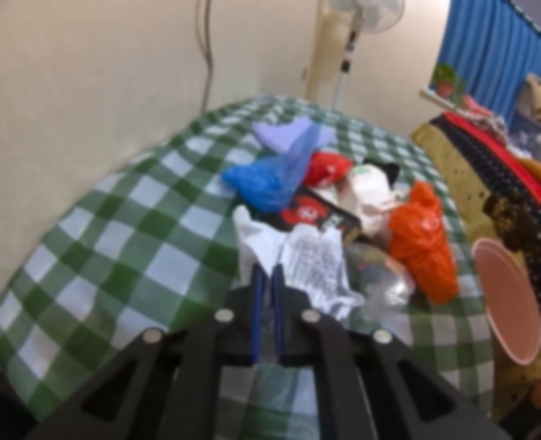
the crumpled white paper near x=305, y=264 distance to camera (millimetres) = 136
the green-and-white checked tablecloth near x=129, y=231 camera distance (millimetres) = 162
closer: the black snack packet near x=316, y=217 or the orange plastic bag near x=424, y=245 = orange plastic bag
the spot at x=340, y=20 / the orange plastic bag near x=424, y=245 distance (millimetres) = 1298
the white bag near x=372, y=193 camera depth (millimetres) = 237
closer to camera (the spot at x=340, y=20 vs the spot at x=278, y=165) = spot at x=278, y=165
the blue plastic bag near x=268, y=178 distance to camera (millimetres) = 218
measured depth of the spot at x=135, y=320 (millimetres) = 121
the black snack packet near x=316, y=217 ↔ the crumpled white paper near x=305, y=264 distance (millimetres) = 87
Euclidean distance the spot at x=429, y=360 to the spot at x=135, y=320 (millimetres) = 225
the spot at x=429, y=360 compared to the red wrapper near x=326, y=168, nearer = spot at x=429, y=360
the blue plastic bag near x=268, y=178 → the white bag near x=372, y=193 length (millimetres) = 116
